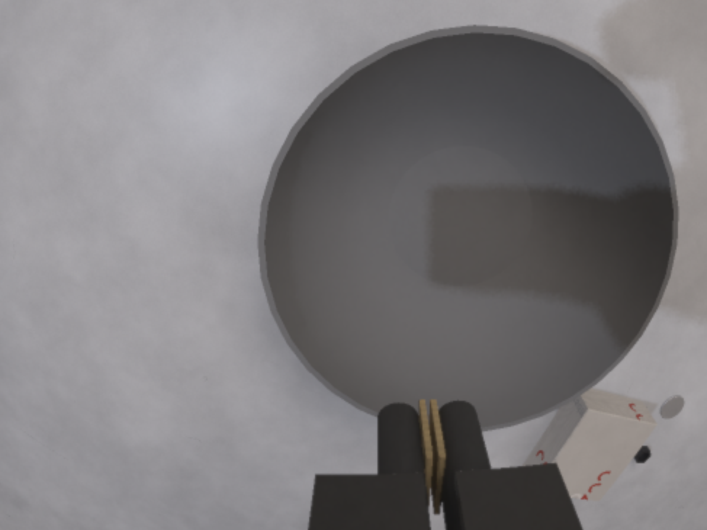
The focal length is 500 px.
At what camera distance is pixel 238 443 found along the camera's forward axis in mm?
330

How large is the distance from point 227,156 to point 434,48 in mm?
125

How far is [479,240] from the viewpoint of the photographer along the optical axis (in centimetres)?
26.3

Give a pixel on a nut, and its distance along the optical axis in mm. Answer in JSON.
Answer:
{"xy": [642, 455], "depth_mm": 326}

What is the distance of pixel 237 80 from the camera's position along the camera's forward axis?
0.24 meters

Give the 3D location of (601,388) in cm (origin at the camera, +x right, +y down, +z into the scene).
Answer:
(16.9, 8.4, 30.3)

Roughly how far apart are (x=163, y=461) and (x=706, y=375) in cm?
41.6

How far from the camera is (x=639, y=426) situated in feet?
0.92

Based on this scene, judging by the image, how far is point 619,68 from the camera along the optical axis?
0.745 feet

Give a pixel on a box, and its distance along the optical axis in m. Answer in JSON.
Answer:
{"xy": [594, 442], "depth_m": 0.286}

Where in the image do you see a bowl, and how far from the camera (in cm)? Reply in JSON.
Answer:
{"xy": [468, 225], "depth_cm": 26.1}

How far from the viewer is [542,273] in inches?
10.39

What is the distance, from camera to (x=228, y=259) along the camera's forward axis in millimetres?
278

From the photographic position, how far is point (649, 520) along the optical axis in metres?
0.36

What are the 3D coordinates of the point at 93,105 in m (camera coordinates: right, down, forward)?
(-0.147, -0.090, 0.245)

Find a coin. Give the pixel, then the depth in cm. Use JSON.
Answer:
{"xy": [671, 407], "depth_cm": 30.7}
